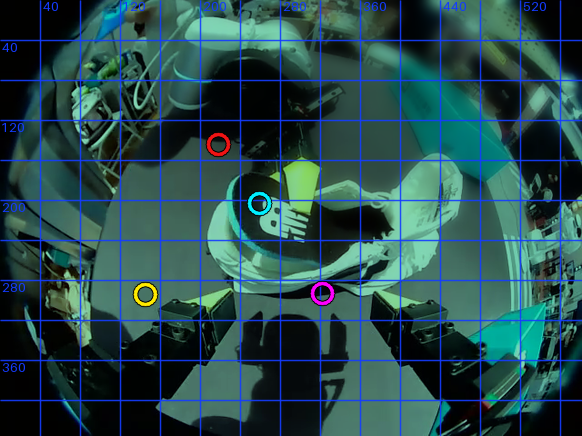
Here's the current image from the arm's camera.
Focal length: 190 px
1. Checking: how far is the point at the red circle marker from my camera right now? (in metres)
Close to 0.293 meters.
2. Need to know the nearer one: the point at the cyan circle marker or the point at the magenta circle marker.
The point at the cyan circle marker is closer.
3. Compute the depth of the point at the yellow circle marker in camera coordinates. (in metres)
The point at the yellow circle marker sits about 0.184 meters away.
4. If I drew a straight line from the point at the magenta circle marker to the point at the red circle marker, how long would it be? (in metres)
The distance is about 0.292 meters.
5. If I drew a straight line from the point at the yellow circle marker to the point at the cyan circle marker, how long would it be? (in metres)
Somewhere around 0.231 meters.
